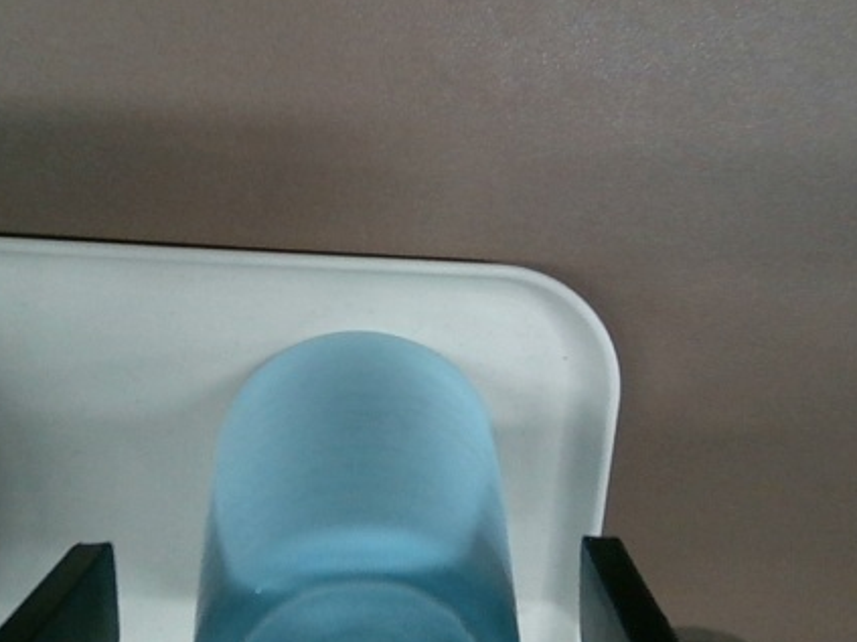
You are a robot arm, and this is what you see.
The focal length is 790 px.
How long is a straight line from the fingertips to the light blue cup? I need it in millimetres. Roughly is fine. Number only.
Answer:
41
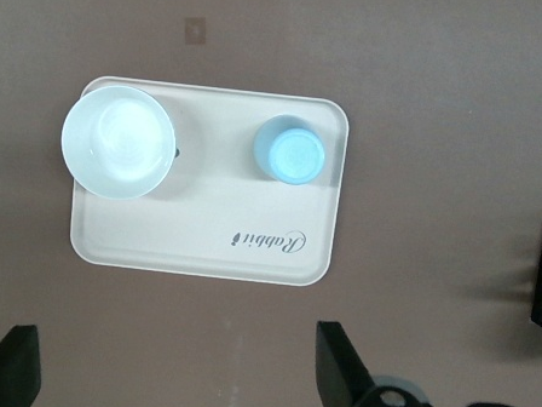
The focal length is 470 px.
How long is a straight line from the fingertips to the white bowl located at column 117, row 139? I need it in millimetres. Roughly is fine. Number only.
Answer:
380
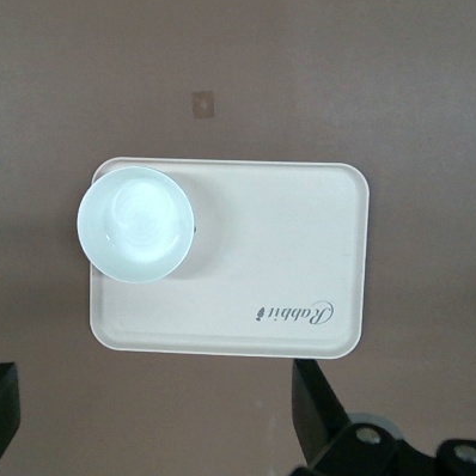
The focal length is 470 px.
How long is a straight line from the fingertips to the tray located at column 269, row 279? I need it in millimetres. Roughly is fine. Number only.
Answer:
374
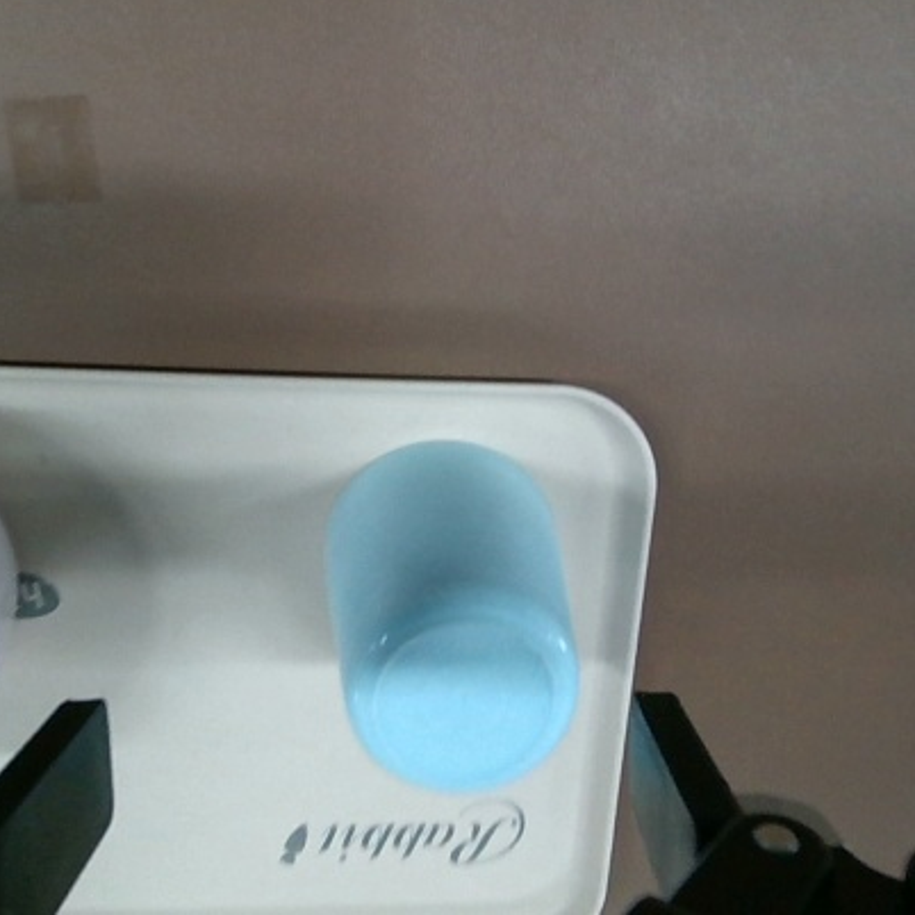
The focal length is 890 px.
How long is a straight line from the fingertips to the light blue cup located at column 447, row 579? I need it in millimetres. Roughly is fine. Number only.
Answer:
46
